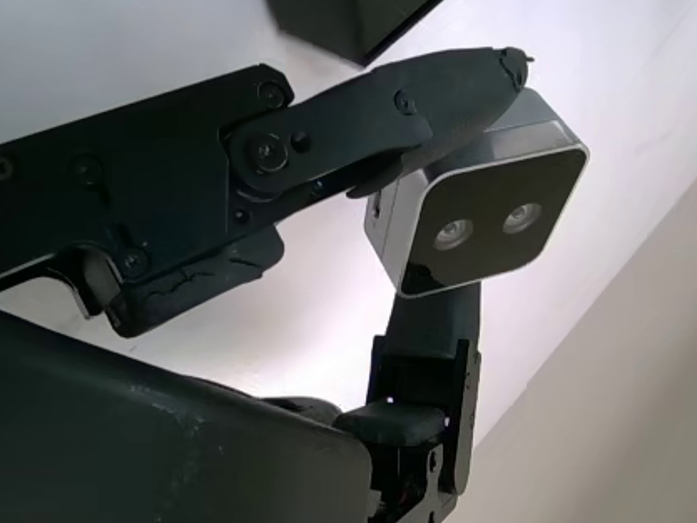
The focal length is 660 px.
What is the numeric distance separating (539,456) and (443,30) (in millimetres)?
470

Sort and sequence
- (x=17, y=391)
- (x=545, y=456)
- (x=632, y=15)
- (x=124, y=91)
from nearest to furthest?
(x=17, y=391), (x=124, y=91), (x=632, y=15), (x=545, y=456)

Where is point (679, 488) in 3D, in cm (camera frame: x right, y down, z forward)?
(31.1, 21.4, 62.0)

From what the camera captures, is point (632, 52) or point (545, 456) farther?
point (545, 456)

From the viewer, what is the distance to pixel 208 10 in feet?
0.63

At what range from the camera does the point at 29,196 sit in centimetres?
7.4

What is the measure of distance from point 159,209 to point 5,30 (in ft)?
0.33

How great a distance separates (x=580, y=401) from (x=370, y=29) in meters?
0.55

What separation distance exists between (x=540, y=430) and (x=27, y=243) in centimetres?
62.5

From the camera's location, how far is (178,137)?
85 mm

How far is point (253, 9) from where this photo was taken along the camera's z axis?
0.20 m

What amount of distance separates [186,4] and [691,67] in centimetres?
51.6

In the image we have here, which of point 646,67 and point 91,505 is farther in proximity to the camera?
point 646,67

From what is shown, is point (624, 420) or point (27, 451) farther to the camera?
point (624, 420)

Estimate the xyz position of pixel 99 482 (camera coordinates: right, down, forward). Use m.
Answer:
(-0.023, 0.021, 0.060)

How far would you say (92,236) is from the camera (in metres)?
0.08

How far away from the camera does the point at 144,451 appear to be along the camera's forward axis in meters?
0.06

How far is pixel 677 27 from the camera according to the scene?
50.1cm

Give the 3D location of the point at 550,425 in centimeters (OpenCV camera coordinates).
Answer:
(19.5, 15.9, 63.8)

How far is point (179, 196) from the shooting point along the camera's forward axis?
0.275 feet

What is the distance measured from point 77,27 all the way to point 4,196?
111 mm

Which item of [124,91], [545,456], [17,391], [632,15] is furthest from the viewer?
[545,456]

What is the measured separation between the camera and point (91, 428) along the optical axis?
0.196ft
